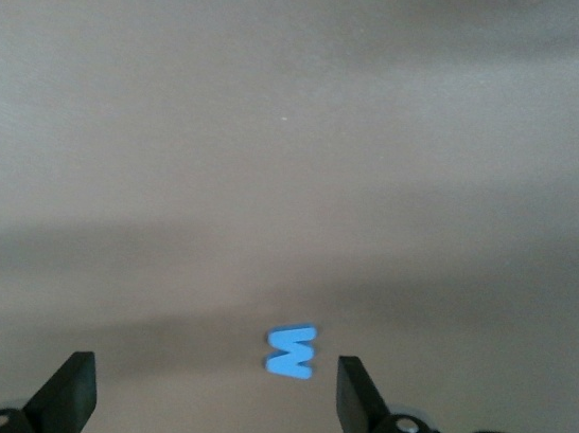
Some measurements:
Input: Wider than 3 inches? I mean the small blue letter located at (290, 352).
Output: no
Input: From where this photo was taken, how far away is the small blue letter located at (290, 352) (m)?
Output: Its depth is about 0.281 meters.
